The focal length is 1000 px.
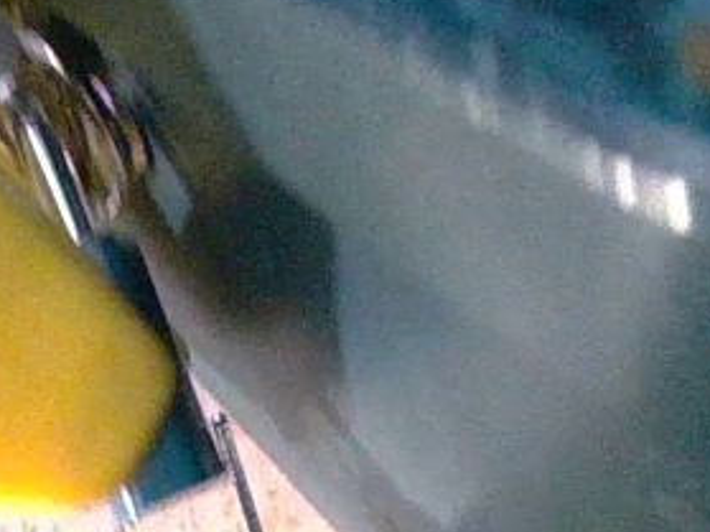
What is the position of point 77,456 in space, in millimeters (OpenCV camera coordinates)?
(-23, 16, 80)

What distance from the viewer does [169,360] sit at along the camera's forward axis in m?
0.084

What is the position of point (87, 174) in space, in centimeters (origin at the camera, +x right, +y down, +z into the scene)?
(-2.4, -0.8, 8.8)

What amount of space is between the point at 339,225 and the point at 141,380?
2.7 cm

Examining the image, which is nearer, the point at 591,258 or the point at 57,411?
the point at 591,258

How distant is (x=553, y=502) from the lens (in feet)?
0.213

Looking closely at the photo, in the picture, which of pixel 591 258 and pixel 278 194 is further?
pixel 278 194

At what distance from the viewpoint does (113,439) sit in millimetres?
81

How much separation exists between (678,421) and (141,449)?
0.050 meters

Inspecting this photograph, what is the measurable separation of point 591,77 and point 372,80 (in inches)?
0.47

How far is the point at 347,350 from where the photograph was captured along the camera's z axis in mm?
79

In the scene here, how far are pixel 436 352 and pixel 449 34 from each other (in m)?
0.026

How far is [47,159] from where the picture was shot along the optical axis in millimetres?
88

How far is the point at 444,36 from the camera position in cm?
4.4

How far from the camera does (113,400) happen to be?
80 mm

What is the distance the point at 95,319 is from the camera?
77 mm
